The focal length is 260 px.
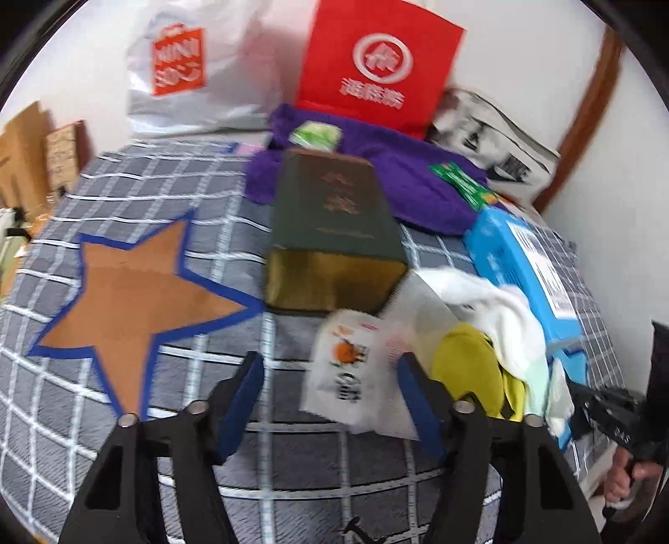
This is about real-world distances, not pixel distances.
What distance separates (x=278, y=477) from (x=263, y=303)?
11.0 cm

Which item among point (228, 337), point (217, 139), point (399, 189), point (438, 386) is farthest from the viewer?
point (217, 139)

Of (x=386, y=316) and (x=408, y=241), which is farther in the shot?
(x=408, y=241)

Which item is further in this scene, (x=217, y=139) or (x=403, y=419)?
(x=217, y=139)

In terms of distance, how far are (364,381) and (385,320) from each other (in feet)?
0.117

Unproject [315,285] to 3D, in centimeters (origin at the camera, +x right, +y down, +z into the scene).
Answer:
(-0.9, -0.3, 14.8)

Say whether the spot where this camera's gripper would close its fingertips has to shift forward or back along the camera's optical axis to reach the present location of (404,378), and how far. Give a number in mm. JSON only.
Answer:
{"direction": "back", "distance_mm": 30}

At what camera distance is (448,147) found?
390 millimetres

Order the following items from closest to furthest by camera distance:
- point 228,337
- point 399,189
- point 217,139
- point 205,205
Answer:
point 228,337
point 205,205
point 399,189
point 217,139

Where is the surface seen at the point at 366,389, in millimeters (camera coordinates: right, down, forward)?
(17, 46, 114)

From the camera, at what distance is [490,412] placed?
0.101 m

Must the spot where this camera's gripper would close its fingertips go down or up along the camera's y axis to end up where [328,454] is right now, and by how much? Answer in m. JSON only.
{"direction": "down", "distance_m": 0.055}

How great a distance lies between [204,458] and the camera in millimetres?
53

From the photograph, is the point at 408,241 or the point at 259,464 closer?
the point at 259,464

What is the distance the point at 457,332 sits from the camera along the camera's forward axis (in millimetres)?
132

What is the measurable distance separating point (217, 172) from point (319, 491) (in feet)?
0.977

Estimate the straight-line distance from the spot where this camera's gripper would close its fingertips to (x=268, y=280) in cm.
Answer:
5.5

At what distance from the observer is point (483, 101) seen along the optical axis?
30.6 centimetres

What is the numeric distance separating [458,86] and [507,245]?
1.164ft

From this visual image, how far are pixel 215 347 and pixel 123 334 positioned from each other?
6.8 cm

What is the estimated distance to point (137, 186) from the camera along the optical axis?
0.677 ft

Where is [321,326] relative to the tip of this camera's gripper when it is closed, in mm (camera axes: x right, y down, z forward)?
(-6, -11, 39)

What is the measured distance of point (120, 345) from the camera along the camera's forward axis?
0.403 feet

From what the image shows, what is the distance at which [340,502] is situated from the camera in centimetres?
10.6

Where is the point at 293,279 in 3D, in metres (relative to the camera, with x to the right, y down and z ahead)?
(-0.021, -0.006, 0.142)

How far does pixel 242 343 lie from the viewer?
15.0 centimetres

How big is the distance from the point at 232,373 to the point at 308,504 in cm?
8.7
